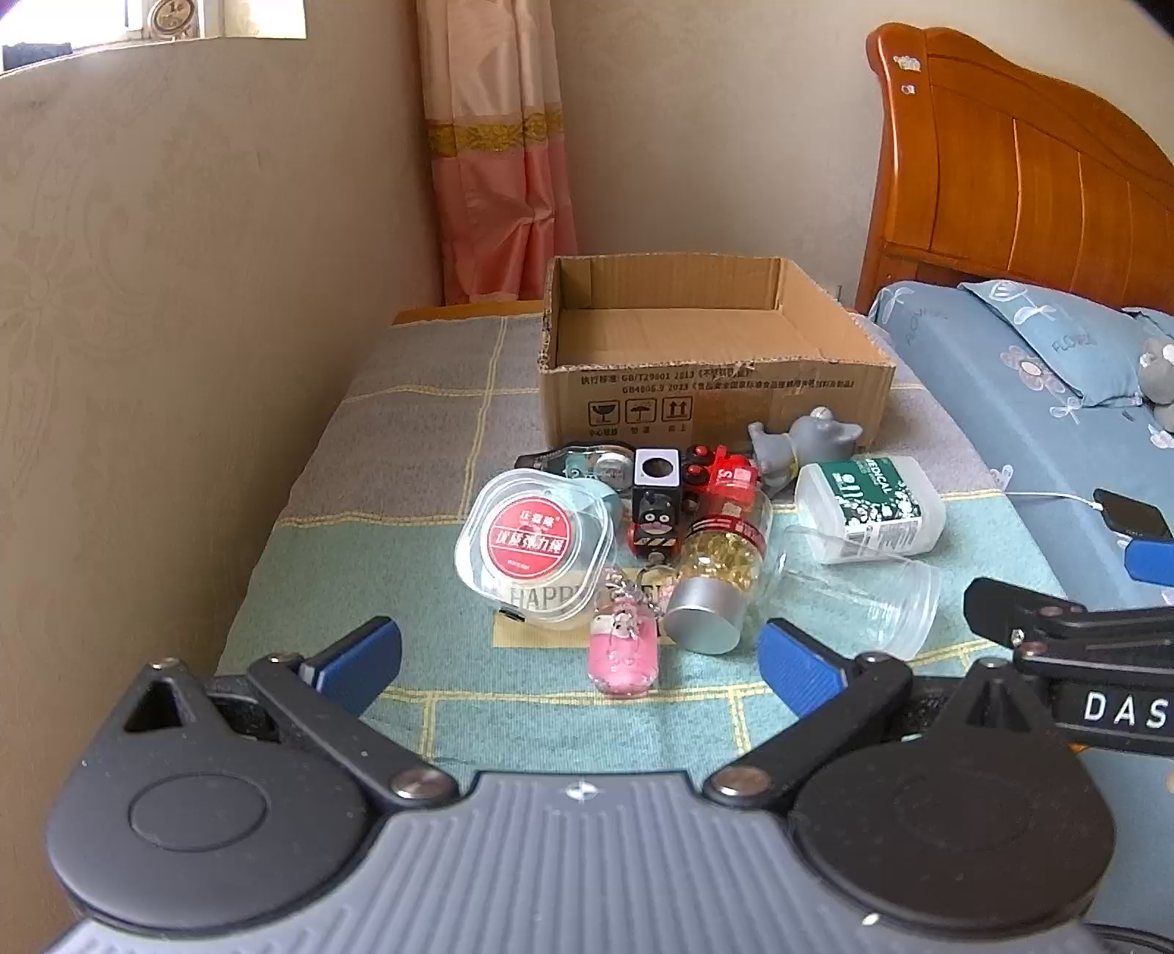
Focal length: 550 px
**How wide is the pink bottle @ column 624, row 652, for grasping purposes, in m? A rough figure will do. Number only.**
0.03

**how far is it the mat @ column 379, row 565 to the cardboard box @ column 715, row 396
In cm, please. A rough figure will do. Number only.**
24

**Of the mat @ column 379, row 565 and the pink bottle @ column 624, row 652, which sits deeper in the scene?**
mat

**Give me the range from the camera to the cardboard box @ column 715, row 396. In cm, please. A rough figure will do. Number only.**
34

